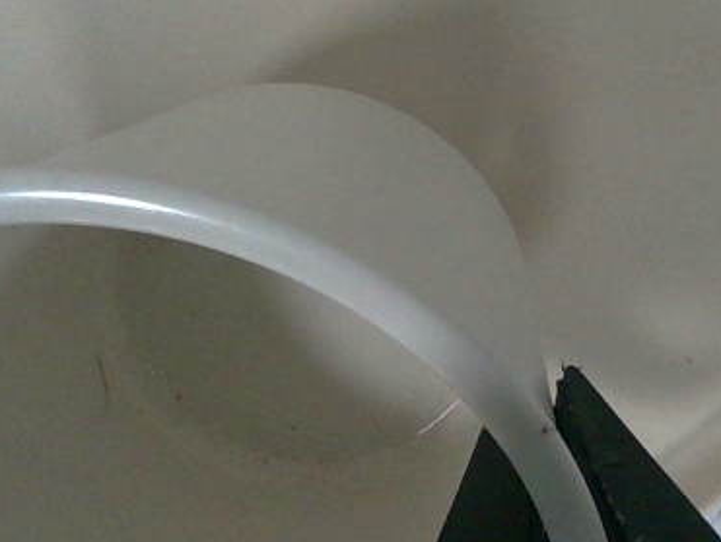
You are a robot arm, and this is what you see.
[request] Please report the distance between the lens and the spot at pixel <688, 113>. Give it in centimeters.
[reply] 16.4
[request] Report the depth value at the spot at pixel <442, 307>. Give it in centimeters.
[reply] 6.9
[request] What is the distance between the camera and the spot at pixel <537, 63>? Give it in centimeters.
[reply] 16.4
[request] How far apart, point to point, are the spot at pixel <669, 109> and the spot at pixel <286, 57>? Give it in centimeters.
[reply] 8.6
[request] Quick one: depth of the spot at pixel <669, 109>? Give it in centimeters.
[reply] 16.4
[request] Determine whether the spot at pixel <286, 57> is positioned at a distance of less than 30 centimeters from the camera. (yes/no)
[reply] Yes
